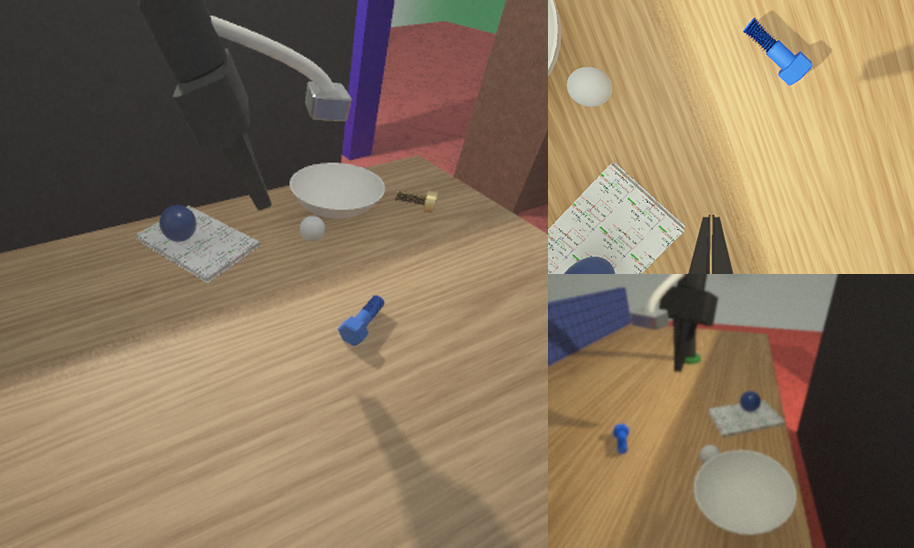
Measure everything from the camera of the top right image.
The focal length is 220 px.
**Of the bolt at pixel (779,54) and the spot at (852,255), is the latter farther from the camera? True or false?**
true

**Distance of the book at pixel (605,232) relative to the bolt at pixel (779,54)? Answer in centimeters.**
approx. 29.1 centimeters

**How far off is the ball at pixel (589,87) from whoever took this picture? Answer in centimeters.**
approx. 19.9 centimeters

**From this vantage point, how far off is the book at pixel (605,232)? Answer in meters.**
approx. 0.256 meters

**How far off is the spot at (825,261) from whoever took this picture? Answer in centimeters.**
approx. 30.6 centimeters

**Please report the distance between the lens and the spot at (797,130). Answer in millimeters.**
approx. 272 millimeters

